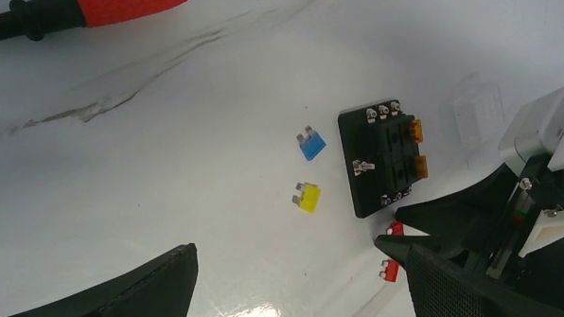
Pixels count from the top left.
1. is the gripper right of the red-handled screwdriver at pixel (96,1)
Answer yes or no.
yes
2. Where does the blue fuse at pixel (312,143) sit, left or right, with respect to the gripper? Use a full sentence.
In this image, the blue fuse at pixel (312,143) sits on the gripper's right.
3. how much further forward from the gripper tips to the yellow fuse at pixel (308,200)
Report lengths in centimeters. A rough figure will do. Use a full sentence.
The yellow fuse at pixel (308,200) lies ahead of the gripper tips, along the gripper axis, by 9cm.
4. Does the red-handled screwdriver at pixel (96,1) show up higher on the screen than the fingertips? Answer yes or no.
Yes.
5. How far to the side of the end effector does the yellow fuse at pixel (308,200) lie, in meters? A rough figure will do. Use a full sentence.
Compared with the fingertips, the yellow fuse at pixel (308,200) sits off to the side by 0.01m right.
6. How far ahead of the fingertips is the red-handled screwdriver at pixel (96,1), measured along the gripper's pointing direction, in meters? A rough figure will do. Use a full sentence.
The red-handled screwdriver at pixel (96,1) lies ahead of the gripper tips, along the gripper axis, by 0.09m.
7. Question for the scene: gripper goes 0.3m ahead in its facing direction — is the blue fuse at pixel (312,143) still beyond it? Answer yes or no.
no
